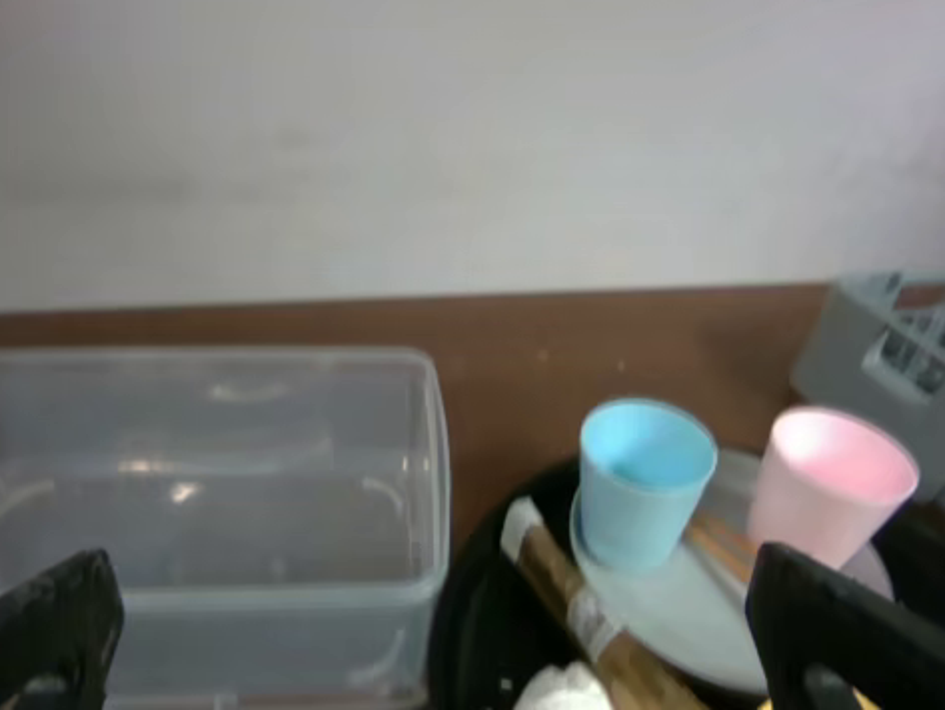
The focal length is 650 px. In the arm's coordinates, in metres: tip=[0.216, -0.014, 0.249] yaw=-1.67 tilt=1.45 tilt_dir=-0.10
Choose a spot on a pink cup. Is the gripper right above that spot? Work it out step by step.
Pink cup: pixel (822, 453)
Spot straight below the gripper: below the picture
Error right in the picture ≈ 0.247 m
Error up in the picture ≈ 0.244 m
Picture right, in the arm's axes = (cos(yaw), sin(yaw)) = (cos(-1.67), sin(-1.67)) = (-0.099, -0.995)
Picture up, in the arm's axes = (-sin(yaw), cos(yaw)) = (0.995, -0.099)
Move = error right × picture right + error up × picture up = 0.247 × (-0.099, -0.995) + 0.244 × (0.995, -0.099) = (0.218, -0.270) m
New position = tip + move = (0.216, -0.014) + (0.218, -0.270) = (0.434, -0.284) m
Distance to move = √(0.218² + (-0.270)²) = 0.347 m
Lined up (within 0.02 m)? 0.347 ≥ 0.02, so no
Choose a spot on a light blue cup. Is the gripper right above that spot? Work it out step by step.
Light blue cup: pixel (648, 449)
Spot straight below the gripper: below the picture
Error right in the picture ≈ 0.139 m
Error up in the picture ≈ 0.249 m
Picture right, in the arm's axes = (cos(yaw), sin(yaw)) = (cos(-1.67), sin(-1.67)) = (-0.099, -0.995)
Picture up, in the arm's axes = (-sin(yaw), cos(yaw)) = (0.995, -0.099)
Move = error right × picture right + error up × picture up = 0.139 × (-0.099, -0.995) + 0.249 × (0.995, -0.099) = (0.234, -0.163) m
New position = tip + move = (0.216, -0.014) + (0.234, -0.163) = (0.450, -0.177) m
Distance to move = √(0.234² + (-0.163)²) = 0.285 m
Lined up (within 0.02 m)? 0.285 ≥ 0.02, so no
